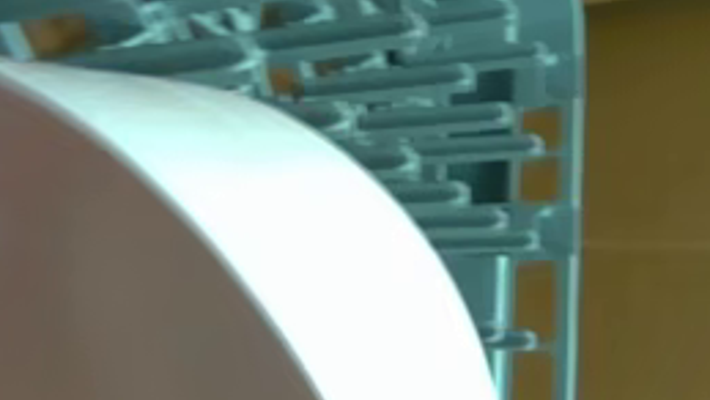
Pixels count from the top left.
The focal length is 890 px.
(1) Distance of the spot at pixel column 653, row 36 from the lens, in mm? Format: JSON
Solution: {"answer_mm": 709}
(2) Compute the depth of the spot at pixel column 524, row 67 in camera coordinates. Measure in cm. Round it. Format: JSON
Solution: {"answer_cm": 54}
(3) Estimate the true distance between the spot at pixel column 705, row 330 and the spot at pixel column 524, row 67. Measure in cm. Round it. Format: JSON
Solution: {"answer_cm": 26}
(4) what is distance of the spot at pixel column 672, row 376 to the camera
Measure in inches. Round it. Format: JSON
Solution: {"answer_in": 26}
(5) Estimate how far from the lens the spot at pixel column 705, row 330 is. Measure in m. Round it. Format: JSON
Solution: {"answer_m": 0.64}
